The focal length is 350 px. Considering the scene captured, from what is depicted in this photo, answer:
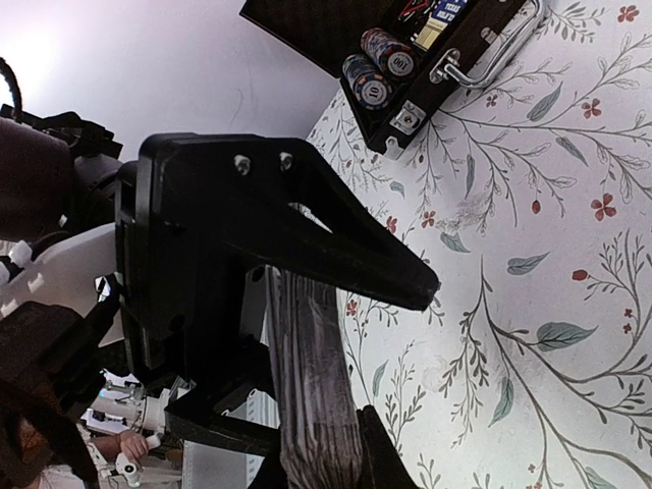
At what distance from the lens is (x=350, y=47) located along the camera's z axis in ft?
1.412

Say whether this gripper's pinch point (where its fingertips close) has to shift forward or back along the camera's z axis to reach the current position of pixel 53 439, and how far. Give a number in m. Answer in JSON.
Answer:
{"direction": "back", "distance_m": 0.024}

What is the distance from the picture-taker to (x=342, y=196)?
11.3 centimetres

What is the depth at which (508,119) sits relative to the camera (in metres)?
0.205

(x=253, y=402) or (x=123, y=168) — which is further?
(x=253, y=402)

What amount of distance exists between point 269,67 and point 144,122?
281mm

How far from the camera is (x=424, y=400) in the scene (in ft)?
0.630

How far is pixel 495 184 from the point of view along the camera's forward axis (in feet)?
0.661

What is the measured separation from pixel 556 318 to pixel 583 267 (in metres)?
0.028

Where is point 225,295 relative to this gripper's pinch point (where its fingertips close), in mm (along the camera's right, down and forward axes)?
(-44, -30, 47)

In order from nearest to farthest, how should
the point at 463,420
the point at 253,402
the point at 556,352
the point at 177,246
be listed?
the point at 177,246, the point at 556,352, the point at 463,420, the point at 253,402

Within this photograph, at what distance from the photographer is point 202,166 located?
3.27 inches

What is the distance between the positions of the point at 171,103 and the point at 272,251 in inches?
25.23

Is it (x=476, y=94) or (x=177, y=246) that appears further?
(x=476, y=94)

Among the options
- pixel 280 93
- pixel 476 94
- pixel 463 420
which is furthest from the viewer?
pixel 280 93

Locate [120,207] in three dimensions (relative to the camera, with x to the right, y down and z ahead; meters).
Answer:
(-0.069, -0.012, 0.102)

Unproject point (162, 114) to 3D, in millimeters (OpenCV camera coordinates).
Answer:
(-326, -252, 602)

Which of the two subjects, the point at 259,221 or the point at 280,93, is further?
the point at 280,93

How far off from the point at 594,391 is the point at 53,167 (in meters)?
0.258

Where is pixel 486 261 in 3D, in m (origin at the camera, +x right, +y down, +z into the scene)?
(0.094, 0.011, 0.191)

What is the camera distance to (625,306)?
0.110m

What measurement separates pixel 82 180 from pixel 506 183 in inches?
9.54

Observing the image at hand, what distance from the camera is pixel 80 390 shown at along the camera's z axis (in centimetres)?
8.1

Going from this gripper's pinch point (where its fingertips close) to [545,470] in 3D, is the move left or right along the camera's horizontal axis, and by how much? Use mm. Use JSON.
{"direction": "right", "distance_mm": 96}

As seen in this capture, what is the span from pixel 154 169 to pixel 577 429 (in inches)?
7.33

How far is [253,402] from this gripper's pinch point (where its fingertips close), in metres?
0.361

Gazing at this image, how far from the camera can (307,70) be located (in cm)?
56.4
